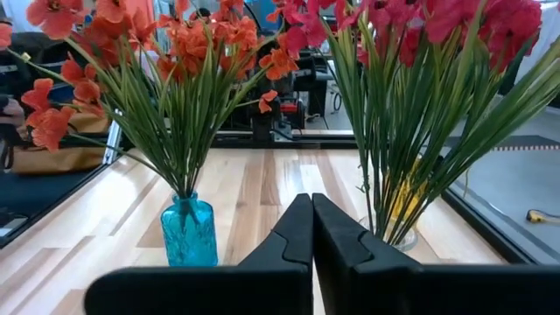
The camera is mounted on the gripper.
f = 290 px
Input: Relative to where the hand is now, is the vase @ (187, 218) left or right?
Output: Left
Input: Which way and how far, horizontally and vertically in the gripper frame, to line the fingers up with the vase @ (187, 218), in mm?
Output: 126 mm left, 126 mm down
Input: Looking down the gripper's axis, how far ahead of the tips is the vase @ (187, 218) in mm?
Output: 194 mm
